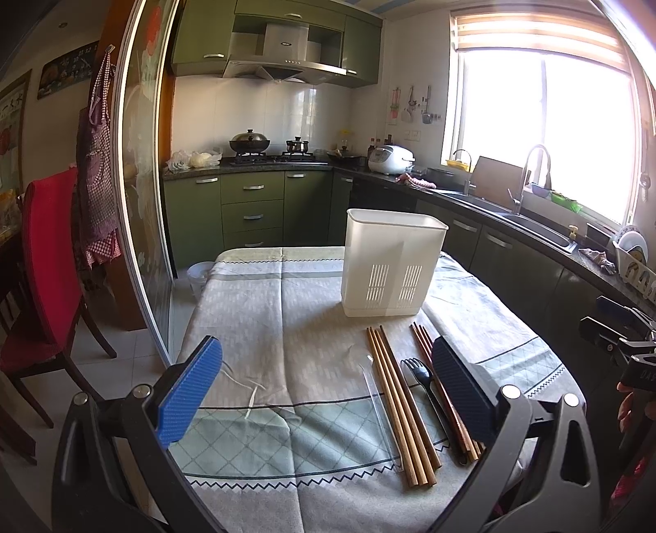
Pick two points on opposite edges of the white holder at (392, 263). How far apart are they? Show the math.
Actual span ≈ 16.7 cm
Opposite edges: (389, 316), (398, 212)
Apparent span = √((398 − 389)² + (316 − 212)²) = 104 px
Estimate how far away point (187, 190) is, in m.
1.448
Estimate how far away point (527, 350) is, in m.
0.319
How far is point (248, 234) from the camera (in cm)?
182.5
